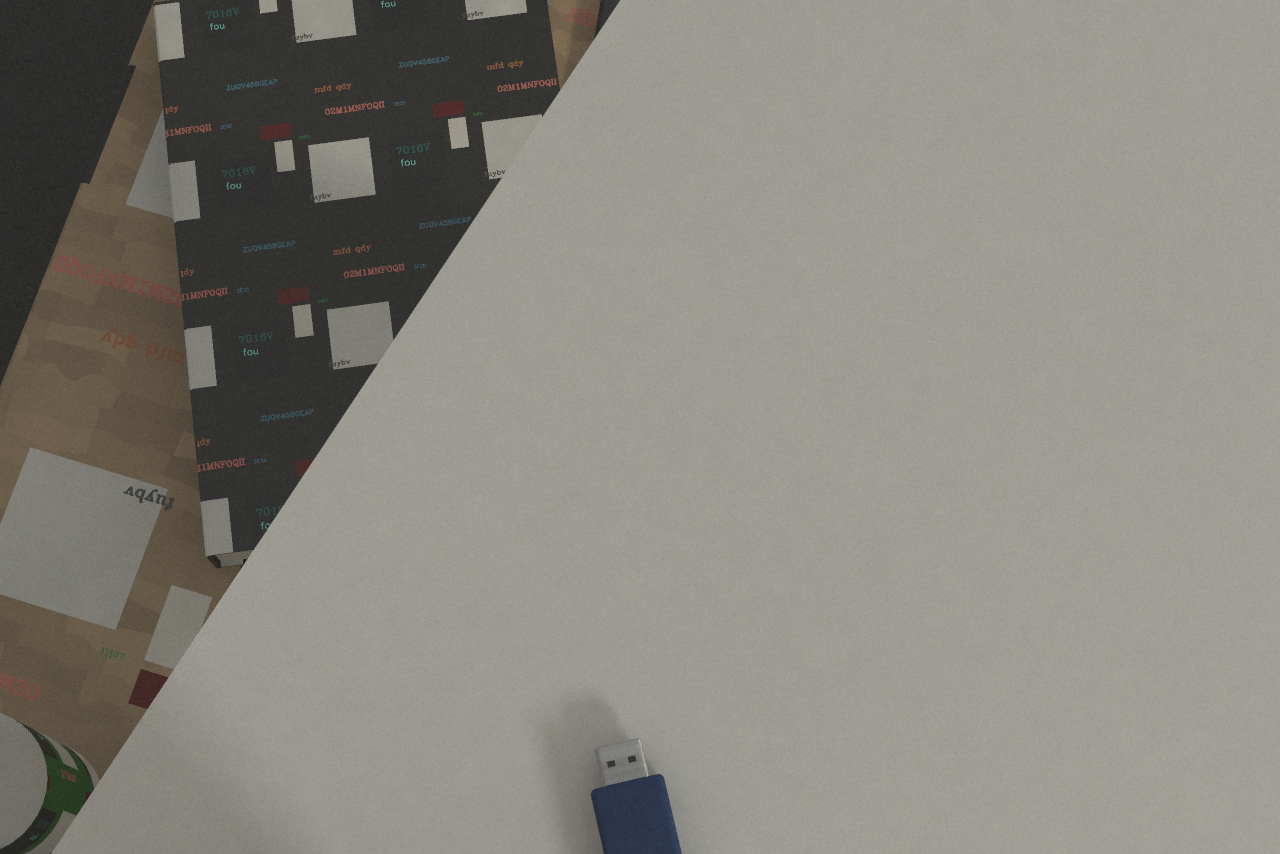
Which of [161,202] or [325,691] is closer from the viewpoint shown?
[325,691]

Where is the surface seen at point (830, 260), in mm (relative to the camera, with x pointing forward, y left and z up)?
(409, -35, 31)

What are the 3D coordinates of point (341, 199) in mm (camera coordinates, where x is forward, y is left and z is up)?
(905, 122, 93)

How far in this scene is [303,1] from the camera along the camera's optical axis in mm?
928

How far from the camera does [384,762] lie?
0.384 meters

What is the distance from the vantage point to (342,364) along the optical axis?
886mm

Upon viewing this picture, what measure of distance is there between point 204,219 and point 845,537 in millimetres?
561

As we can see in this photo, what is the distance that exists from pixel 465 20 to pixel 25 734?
1.140 feet

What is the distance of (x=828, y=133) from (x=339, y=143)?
525 mm

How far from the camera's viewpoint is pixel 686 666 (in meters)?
0.389

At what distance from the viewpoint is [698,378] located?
1.320 feet

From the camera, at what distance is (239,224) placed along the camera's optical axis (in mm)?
902

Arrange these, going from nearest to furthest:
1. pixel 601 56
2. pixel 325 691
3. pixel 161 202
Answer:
pixel 325 691
pixel 601 56
pixel 161 202

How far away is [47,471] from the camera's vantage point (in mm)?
899

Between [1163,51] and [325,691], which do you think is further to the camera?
[1163,51]

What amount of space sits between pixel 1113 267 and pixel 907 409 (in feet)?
0.156

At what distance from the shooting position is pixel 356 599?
39.2 cm

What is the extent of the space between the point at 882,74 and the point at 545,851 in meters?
0.157

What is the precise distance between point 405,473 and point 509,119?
1.753ft

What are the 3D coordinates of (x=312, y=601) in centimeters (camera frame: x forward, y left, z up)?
(39.1, 5.8, -3.1)

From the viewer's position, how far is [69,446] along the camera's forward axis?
0.902 metres

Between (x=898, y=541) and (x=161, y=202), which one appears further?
(x=161, y=202)

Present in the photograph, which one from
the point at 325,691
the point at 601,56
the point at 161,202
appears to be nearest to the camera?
the point at 325,691
